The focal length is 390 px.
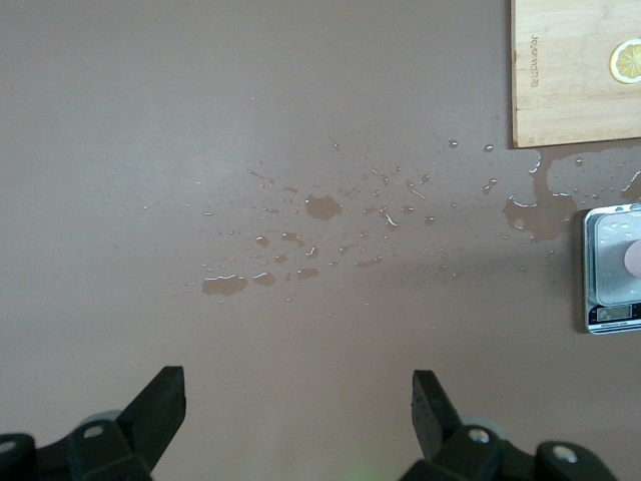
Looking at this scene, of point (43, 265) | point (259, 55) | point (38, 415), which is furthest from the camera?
point (38, 415)

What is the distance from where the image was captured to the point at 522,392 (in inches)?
25.78

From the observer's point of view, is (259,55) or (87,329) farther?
(87,329)

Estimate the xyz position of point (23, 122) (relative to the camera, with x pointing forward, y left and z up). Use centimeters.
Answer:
(57.5, 44.8, 18.2)

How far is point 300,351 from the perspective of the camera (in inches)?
25.21

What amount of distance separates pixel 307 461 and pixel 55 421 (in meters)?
0.437

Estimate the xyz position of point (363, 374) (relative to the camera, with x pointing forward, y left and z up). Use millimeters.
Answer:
(648, -66, -216)

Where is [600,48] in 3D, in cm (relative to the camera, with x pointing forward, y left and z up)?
(55.2, -39.6, 28.1)

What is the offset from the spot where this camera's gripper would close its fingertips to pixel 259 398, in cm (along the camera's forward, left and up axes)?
(48.9, 9.7, -19.7)

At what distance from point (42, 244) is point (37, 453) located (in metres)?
0.627

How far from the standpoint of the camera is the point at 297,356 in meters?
0.642

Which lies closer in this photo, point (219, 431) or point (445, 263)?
point (445, 263)

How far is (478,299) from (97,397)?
65.6 cm

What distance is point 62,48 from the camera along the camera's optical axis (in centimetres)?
55.9

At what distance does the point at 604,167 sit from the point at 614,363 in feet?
1.074

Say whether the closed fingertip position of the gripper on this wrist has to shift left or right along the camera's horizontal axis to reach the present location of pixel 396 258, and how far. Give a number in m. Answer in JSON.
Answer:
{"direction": "right", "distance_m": 0.125}

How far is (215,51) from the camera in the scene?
1.842 ft

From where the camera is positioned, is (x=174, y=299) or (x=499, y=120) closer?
(x=499, y=120)

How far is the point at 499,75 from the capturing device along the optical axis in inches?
22.45

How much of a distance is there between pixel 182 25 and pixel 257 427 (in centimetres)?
64.4

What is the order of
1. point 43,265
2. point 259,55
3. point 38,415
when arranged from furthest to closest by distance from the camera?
point 38,415, point 43,265, point 259,55

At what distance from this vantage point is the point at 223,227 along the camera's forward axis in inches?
23.83

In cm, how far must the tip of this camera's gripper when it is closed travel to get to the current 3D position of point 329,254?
45.2

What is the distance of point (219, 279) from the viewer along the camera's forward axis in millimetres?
619

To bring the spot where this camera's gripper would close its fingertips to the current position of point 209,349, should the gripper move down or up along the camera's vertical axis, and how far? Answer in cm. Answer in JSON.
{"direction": "down", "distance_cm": 11.0}

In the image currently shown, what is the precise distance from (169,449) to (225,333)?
9.39 inches

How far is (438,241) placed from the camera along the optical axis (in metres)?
0.611
